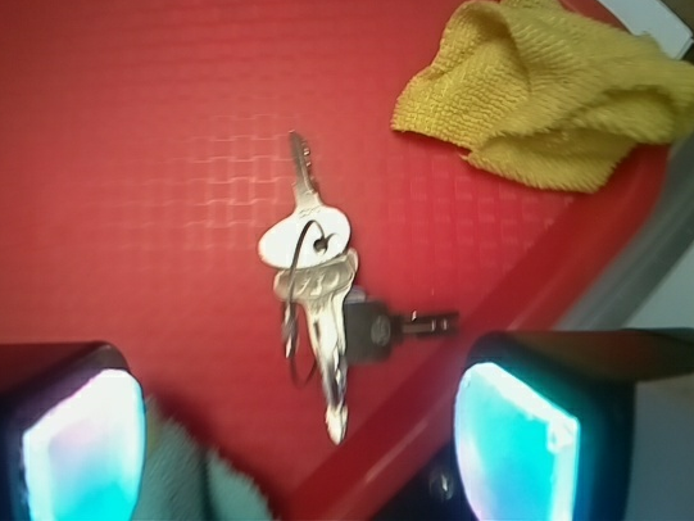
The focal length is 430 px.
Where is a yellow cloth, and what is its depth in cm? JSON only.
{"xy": [544, 90], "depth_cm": 13.0}
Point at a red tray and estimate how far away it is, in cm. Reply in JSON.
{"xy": [110, 68], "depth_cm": 17.9}
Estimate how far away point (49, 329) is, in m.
0.17
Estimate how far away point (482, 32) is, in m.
0.14
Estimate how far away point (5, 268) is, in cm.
17.2
